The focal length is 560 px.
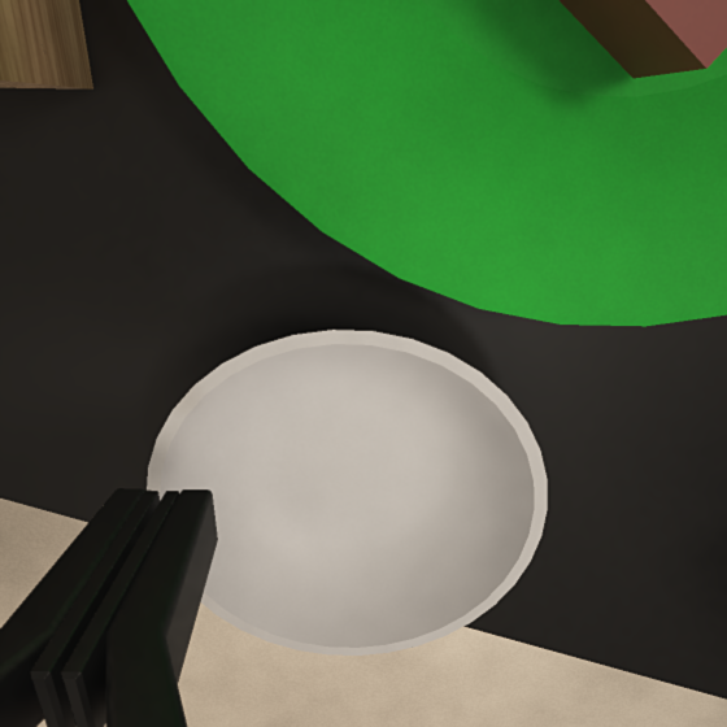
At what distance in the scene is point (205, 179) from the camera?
0.124 meters

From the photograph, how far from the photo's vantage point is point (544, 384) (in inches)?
5.68

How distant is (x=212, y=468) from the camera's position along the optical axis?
0.141 m

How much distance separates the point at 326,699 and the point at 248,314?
0.143m

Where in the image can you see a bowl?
(356,490)

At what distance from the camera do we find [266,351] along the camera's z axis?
11.3 cm

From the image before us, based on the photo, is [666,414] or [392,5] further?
[666,414]

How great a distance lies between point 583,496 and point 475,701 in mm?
92

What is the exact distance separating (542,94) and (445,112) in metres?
0.020

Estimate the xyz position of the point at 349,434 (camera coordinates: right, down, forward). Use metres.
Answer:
(-0.004, 0.018, 0.146)

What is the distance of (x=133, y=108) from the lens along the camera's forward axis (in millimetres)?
118

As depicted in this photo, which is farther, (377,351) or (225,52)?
(377,351)

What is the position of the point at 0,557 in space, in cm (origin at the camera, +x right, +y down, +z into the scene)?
(-11.0, 5.9, 17.0)

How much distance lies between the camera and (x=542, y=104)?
4.44 inches

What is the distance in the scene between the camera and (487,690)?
194 mm

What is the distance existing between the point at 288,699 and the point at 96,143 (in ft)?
0.603

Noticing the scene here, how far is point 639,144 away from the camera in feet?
0.373

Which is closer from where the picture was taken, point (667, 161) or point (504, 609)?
point (667, 161)
